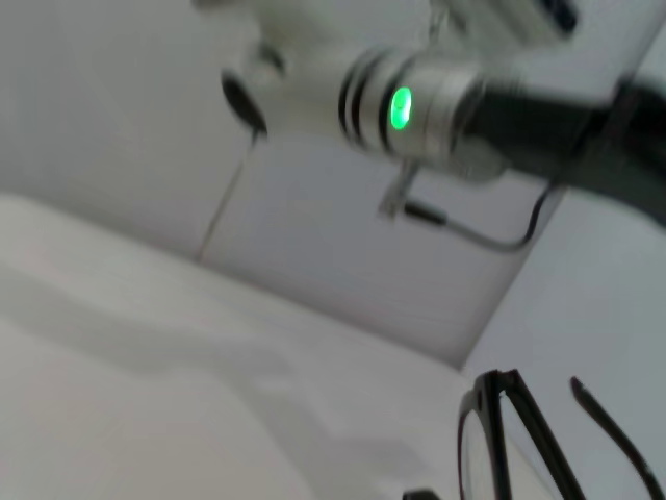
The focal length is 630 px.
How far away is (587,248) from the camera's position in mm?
690

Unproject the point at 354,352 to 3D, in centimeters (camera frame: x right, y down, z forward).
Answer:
(1.6, 11.2, 70.1)

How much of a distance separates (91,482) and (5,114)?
1.495ft

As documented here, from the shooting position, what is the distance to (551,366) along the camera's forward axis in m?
0.666

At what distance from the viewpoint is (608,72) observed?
28.94 inches

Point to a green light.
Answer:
(402, 103)

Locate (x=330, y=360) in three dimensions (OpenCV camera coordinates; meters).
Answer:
(-0.010, 0.113, 0.650)

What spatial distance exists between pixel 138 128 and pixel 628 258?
0.519 meters

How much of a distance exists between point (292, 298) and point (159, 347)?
0.254 metres

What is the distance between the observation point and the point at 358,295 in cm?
77.1

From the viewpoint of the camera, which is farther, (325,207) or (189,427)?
(325,207)

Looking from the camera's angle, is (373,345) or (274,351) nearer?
(274,351)

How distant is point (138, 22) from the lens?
641 millimetres

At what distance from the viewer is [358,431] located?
536 mm

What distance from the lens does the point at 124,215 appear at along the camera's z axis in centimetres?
70.2

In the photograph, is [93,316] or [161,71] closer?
[93,316]

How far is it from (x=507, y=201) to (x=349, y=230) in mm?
196

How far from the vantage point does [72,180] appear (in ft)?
2.237
